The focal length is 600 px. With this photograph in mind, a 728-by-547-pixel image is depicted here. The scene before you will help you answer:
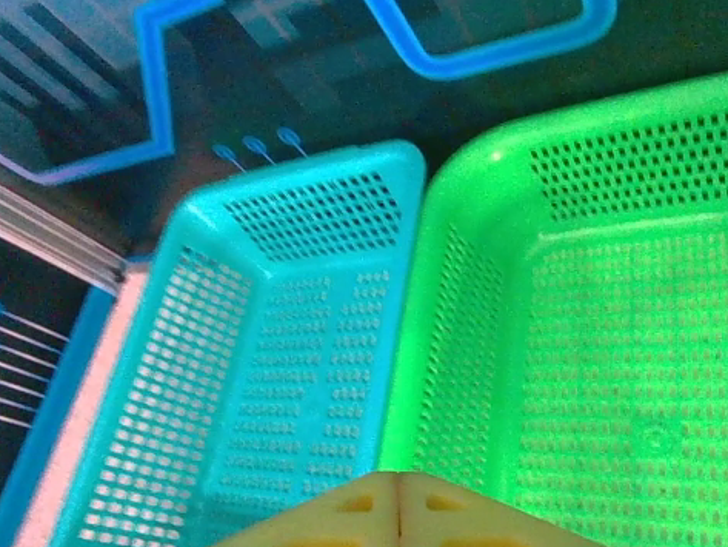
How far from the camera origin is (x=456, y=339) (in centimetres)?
39.0

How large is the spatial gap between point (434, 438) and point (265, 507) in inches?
7.53

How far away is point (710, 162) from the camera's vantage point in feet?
1.201

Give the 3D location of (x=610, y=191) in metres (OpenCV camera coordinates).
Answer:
(0.170, -0.056, 0.408)

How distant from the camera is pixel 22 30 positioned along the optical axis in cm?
44.7

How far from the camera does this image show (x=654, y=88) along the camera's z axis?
0.359 meters

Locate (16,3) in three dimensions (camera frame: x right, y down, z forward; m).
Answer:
(-0.239, -0.185, 0.424)

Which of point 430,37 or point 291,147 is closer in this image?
point 430,37

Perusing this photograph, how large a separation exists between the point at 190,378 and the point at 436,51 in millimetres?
341

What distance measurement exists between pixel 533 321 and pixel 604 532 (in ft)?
0.480

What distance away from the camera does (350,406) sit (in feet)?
1.572

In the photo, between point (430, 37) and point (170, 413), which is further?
point (170, 413)

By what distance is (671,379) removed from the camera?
14.20 inches

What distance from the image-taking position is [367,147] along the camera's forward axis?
18.03 inches

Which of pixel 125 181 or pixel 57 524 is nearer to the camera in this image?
pixel 57 524

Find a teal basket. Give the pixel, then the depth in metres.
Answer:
(207, 245), 0.564 metres

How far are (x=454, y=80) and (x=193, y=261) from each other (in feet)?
0.958

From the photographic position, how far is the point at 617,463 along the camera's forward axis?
1.164 feet
